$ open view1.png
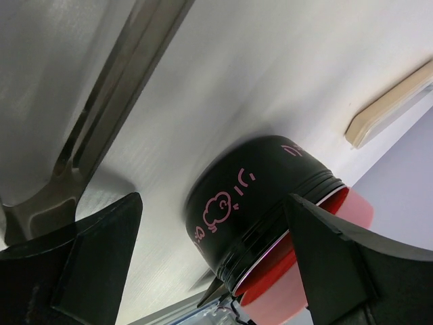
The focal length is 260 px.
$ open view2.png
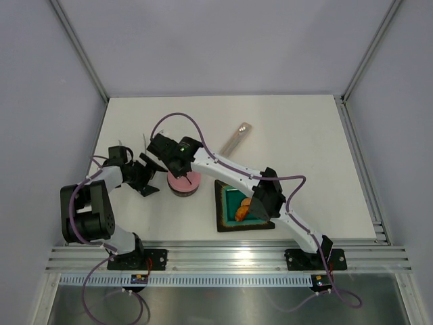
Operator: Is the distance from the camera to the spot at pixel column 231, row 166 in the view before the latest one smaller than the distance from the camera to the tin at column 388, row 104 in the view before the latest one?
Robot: Yes.
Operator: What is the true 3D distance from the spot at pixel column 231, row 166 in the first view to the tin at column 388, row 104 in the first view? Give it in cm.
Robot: Approximately 25.4 cm.
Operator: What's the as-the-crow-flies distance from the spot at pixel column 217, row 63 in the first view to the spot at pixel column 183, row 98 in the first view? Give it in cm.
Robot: Approximately 2.3 cm.
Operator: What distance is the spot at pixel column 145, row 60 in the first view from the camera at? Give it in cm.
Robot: Approximately 10.1 cm.
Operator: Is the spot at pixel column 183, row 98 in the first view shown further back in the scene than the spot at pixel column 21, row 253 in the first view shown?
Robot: Yes.
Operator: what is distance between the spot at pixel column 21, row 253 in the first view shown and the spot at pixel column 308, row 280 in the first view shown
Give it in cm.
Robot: Approximately 10.5 cm.
